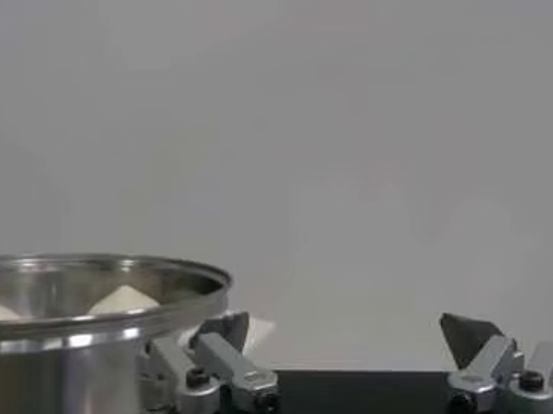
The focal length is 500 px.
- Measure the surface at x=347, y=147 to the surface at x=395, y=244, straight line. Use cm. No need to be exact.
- 14cm.
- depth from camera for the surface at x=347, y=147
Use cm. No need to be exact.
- 65cm.
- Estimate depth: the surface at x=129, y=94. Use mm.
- 761mm.
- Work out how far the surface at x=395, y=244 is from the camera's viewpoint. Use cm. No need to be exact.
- 63cm.
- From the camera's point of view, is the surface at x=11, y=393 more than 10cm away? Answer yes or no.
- Yes.
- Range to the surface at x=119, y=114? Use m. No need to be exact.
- 0.77m.
